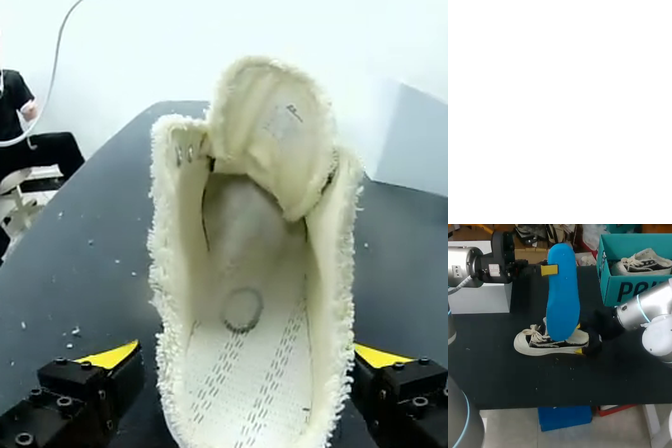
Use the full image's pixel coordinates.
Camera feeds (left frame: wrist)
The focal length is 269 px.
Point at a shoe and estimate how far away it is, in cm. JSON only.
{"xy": [250, 270], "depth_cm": 17.0}
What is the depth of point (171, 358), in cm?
8.4
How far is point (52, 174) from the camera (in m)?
1.495
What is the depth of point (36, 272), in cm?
16.0
